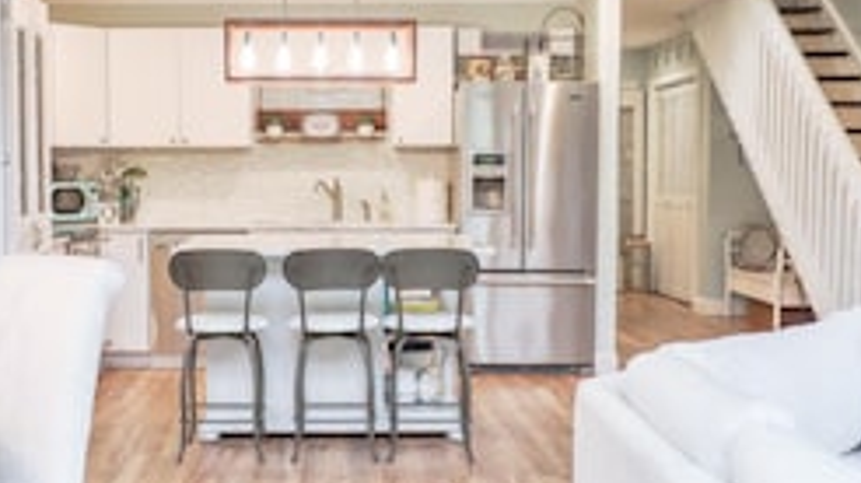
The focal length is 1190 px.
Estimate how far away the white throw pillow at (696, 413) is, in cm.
236.5
